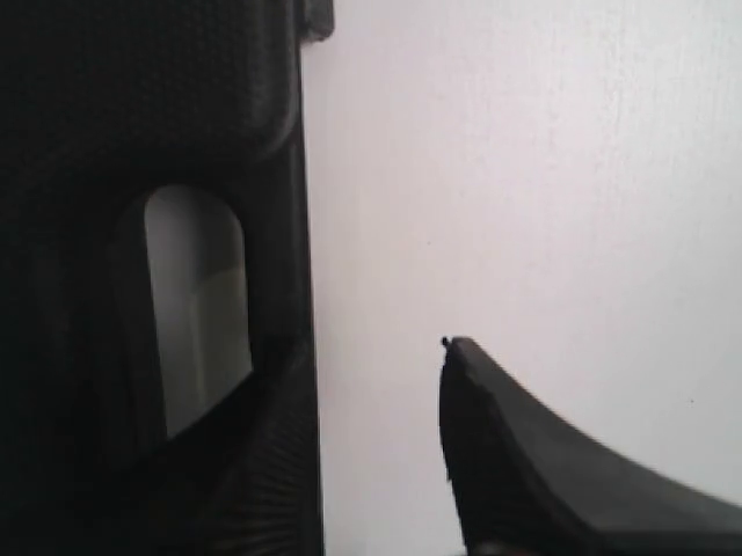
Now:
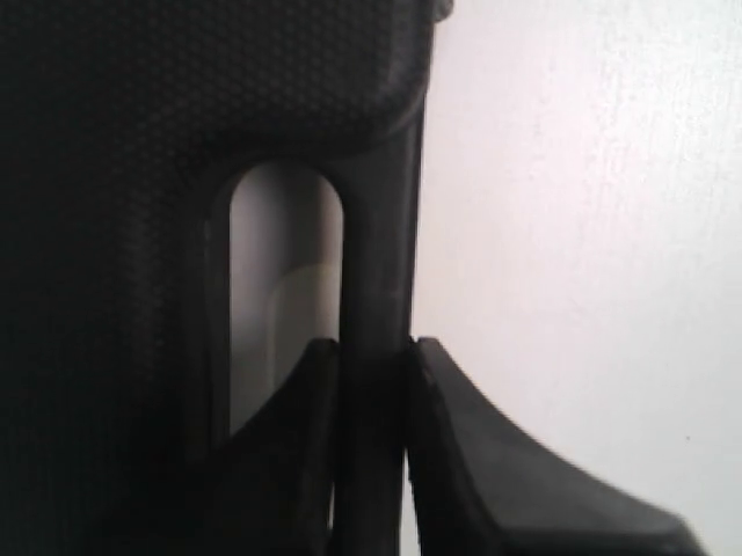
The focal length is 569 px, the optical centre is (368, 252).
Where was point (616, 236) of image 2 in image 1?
[643, 238]
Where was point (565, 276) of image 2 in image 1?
[599, 275]
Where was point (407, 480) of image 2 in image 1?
on the gripper
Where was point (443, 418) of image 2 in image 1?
on the gripper
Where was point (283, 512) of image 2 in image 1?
on the gripper
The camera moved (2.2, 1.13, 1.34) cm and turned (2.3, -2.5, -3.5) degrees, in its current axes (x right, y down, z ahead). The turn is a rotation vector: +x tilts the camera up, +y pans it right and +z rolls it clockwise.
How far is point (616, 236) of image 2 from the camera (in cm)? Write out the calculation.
Same point in image 1: (643, 238)
Lens distortion: small
With the camera's turn undone = (643, 238) rotated by (-2.3, 2.5, 3.5) degrees = (674, 279)
Parallax in x = 674 − 616 = 58 px
Pixels from centre = 674 − 368 = 306 px
Depth = (focal length × move right − pixels from centre × move ahead) ÷ parallax = (569 × 2.2 − 306 × 1.34) ÷ 58 = (1251.8 − 410.04) ÷ 58 = 841.76 ÷ 58 = 14.5 cm
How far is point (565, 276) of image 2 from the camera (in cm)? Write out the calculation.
Same point in image 1: (599, 275)
Lens distortion: small
With the camera's turn undone = (599, 275) rotated by (-2.3, 2.5, 3.5) degrees = (627, 314)
Parallax in x = 627 − 565 = 62 px
Pixels from centre = 627 − 368 = 259 px
Depth = (focal length × move right − pixels from centre × move ahead) ÷ parallax = (569 × 2.2 − 259 × 1.34) ÷ 62 = (1251.8 − 347.06) ÷ 62 = 904.74 ÷ 62 = 14.6 cm
